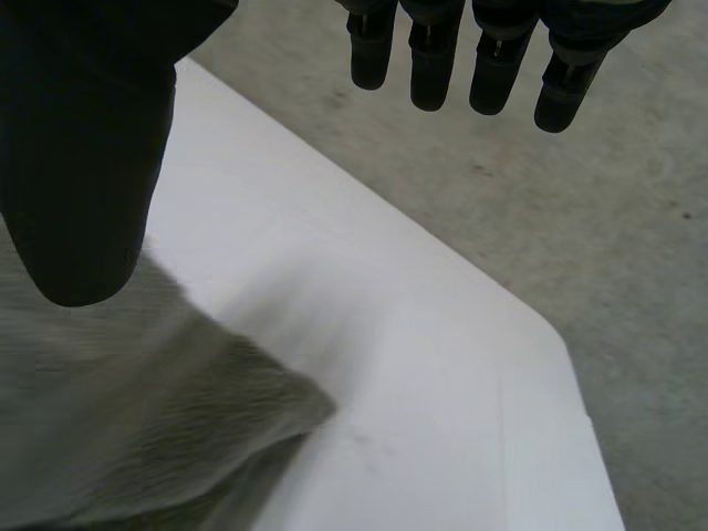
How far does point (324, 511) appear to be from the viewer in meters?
0.214

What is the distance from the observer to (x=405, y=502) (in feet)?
0.797

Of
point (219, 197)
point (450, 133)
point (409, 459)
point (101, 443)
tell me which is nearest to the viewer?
point (101, 443)

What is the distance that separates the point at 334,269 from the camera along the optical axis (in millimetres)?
386

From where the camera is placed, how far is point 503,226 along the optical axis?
22.75 inches

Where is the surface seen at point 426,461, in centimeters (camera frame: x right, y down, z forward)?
(4.8, 12.7, 27.5)

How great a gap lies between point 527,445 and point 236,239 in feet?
0.938

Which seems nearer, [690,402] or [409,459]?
[409,459]

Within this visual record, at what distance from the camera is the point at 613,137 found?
0.500m

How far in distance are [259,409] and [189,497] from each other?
58 millimetres

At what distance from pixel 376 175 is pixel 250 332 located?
1.220 ft

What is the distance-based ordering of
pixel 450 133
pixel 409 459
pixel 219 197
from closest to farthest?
pixel 409 459 < pixel 219 197 < pixel 450 133

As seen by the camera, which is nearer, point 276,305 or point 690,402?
point 276,305

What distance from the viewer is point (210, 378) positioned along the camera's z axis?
236mm

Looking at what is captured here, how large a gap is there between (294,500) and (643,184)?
52.5cm

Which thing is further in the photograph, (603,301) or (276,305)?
(603,301)

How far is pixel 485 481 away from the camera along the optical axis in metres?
0.291

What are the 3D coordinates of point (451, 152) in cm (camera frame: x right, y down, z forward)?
(13.0, -14.0, 55.6)

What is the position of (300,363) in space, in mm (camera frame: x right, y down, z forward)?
(-32, 65, 279)

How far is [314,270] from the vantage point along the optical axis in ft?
1.201

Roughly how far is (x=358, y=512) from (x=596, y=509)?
9.21 inches

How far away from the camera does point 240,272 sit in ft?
1.024
